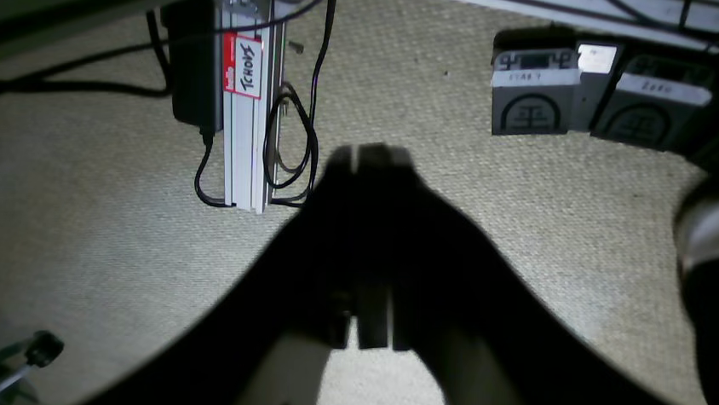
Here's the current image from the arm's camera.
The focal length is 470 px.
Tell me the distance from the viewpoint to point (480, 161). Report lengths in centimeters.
Around 67.3 cm
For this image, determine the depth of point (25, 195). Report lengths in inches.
Around 39.3 in
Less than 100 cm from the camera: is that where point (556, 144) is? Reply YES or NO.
YES
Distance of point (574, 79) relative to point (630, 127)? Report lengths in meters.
Around 0.090 m
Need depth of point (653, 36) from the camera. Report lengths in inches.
Around 18.3 in
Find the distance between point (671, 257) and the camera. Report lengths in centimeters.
Around 68.6 cm
